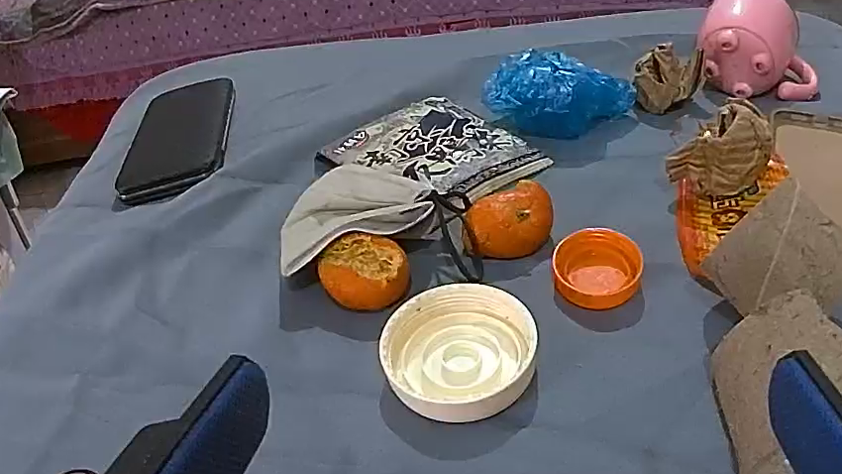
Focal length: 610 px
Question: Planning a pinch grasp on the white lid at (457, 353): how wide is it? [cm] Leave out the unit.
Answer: 6.1

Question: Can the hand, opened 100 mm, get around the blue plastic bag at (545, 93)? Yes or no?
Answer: Yes.

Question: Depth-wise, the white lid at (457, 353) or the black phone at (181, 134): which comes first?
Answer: white lid

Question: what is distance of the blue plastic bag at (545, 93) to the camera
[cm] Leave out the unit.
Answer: 37.9

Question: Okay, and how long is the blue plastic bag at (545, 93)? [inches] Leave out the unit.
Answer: 3.0

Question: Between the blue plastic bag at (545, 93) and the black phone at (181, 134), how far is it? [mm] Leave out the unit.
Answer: 268

